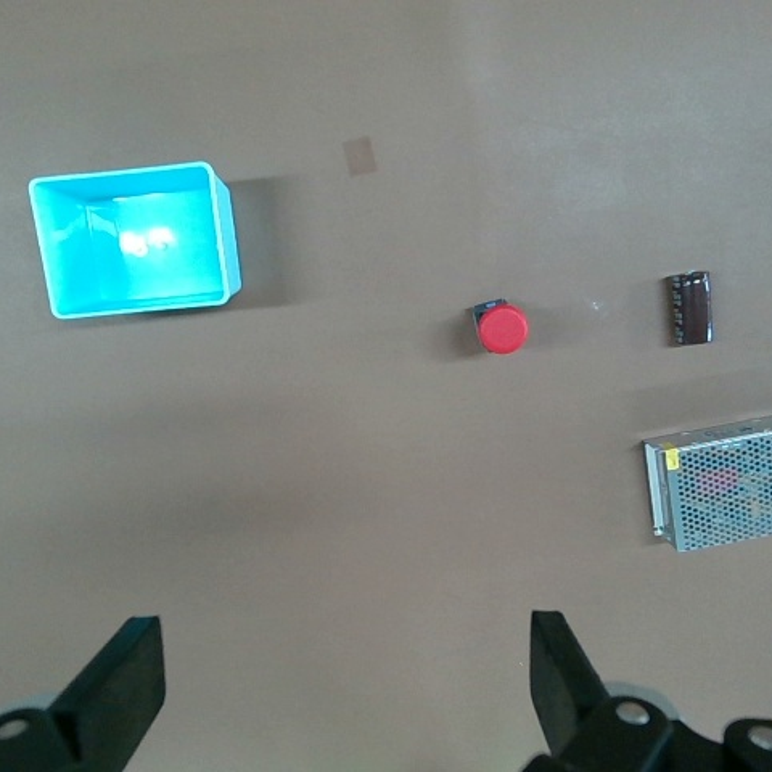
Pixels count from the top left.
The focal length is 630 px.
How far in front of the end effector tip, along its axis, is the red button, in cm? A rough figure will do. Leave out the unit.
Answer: 33
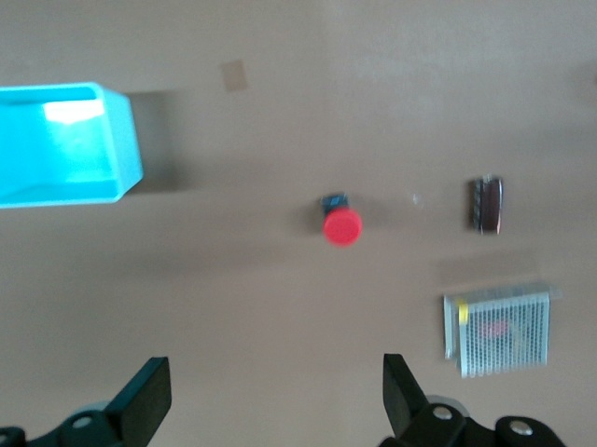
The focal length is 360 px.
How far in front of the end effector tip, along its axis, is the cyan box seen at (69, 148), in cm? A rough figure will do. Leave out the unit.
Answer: 25
